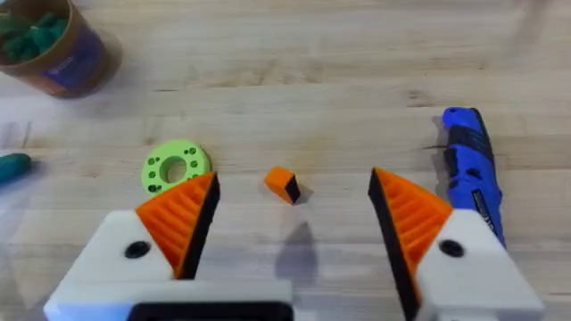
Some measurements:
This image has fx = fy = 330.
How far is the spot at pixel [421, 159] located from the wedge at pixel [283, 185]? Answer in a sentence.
Going straight from the spot at pixel [421, 159] to the wedge at pixel [283, 185] covers 19.6 centimetres.
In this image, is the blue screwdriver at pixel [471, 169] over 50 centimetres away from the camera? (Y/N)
N
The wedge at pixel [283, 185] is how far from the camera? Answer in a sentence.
In camera coordinates, the wedge at pixel [283, 185] has a depth of 33.1 centimetres.
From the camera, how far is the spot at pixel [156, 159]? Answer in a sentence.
The spot at pixel [156, 159] sits 44.2 centimetres from the camera.
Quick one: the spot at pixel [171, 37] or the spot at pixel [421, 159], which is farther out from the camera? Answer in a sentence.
Given the spot at pixel [421, 159] and the spot at pixel [171, 37], the farther one from the lens is the spot at pixel [171, 37].
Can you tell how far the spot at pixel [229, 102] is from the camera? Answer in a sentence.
The spot at pixel [229, 102] has a depth from the camera of 47.8 centimetres.
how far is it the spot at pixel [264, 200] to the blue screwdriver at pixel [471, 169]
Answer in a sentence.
Between the spot at pixel [264, 200] and the blue screwdriver at pixel [471, 169], the distance is 24.8 centimetres.
